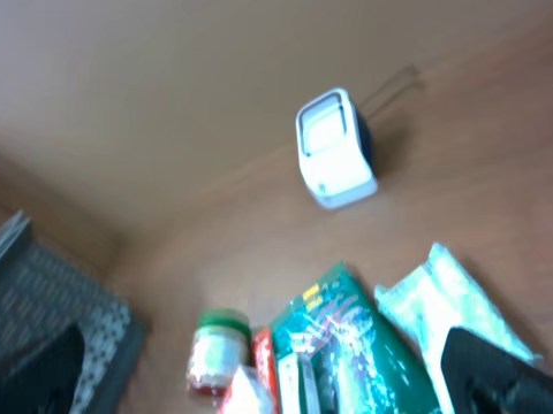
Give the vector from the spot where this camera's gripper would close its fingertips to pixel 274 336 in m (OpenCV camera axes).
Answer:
(0.002, 0.115, 0.336)

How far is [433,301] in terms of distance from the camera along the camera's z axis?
31.3 cm

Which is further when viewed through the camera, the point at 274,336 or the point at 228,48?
the point at 228,48

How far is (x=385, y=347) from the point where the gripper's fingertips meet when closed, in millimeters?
270

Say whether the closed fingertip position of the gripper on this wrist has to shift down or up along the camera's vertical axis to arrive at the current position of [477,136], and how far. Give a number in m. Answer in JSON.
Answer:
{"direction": "up", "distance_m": 0.116}

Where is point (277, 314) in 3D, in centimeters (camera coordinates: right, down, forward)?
(0.1, 13.7, 47.5)

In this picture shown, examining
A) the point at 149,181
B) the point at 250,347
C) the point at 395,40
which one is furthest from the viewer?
the point at 149,181

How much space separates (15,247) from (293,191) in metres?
0.42

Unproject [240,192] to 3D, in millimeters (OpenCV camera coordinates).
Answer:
(-73, -29, 747)

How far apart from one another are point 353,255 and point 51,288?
45.2 cm

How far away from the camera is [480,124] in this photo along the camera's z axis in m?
0.44

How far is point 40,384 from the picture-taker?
0.08 m

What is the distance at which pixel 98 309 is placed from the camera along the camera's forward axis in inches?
24.01

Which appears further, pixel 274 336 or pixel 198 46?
pixel 198 46

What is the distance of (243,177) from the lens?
2.555ft

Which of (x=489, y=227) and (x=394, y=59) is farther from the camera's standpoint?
(x=394, y=59)

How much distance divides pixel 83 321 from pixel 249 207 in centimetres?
33.3

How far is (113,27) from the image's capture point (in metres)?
0.58

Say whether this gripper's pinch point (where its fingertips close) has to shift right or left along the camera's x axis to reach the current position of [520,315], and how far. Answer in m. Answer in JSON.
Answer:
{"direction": "right", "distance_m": 0.194}

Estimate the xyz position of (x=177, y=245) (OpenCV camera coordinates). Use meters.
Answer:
(-0.213, 0.083, 0.801)

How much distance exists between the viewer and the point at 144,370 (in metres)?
0.60

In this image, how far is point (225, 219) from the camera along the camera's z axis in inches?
28.42

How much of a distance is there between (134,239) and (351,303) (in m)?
0.78

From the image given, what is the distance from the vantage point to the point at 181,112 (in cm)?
70.0

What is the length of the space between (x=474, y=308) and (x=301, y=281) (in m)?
0.23

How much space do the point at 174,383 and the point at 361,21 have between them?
22.74 inches

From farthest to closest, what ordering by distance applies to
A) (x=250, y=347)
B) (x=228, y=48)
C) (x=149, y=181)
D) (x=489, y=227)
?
(x=149, y=181) > (x=228, y=48) > (x=250, y=347) > (x=489, y=227)
